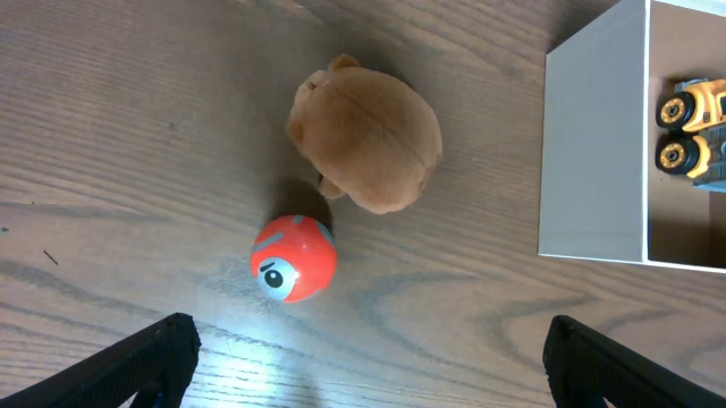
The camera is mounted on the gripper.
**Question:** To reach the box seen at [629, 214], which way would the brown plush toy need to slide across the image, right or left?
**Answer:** Right

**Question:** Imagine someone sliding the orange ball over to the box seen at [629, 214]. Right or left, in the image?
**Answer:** Right

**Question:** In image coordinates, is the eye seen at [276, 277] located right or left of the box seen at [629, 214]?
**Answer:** Left

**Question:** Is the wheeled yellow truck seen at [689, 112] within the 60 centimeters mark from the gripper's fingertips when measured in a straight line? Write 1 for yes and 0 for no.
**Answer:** 1

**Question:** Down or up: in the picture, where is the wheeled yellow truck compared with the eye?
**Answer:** Up

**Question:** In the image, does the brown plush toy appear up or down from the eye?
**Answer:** Up

